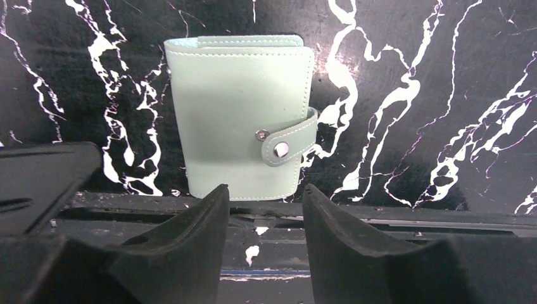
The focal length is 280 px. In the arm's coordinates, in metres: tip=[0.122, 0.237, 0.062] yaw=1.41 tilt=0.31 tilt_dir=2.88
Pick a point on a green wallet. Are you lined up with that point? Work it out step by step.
Green wallet: pixel (241, 75)
Spot straight below the gripper: (264, 163)
Gap right in the picture ≈ -0.012 m
Gap up in the picture ≈ 0.053 m
Picture right, in the arm's axes = (cos(yaw), sin(yaw)) = (cos(1.41), sin(1.41)) = (0.160, 0.987)
Picture up, in the arm's axes = (-sin(yaw), cos(yaw)) = (-0.987, 0.160)
Move = gap right · picture right + gap up · picture up = -0.012 · (0.160, 0.987) + 0.053 · (-0.987, 0.160) = (-0.054, -0.003) m
New position = tip + move = (0.122, 0.237) + (-0.054, -0.003) = (0.068, 0.234) m
Length of the move = √((-0.054)² + (-0.003)²) = 0.054 m
Lined up (within 0.02 m)? 0.054 ≥ 0.02, so no
